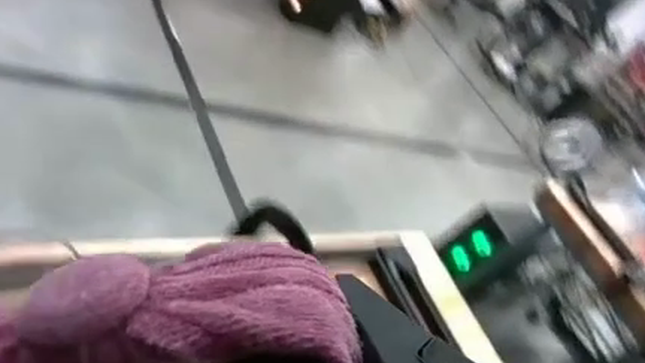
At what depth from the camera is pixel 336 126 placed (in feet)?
8.987

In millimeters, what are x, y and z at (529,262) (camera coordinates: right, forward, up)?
(761, 1808, -300)

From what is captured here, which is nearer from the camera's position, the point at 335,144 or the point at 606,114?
the point at 335,144

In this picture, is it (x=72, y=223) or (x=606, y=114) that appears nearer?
(x=72, y=223)

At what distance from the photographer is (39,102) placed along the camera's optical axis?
1.635 m

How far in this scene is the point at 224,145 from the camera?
6.716 feet

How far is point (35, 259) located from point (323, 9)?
122.27 inches

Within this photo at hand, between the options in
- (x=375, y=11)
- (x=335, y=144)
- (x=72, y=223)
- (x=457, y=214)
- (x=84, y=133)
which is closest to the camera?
(x=72, y=223)

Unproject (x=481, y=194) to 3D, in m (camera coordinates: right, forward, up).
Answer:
(1.058, 3.300, -0.096)

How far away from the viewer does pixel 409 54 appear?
4335mm

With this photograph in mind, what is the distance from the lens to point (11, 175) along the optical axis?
1.389 m

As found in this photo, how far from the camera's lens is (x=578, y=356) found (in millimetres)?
2270

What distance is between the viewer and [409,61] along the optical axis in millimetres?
4225

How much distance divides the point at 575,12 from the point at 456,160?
221.6cm

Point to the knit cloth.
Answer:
(300, 335)

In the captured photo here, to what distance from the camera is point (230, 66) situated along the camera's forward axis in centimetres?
249.3

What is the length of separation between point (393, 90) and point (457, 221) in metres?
1.187

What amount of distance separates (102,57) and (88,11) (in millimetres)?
310
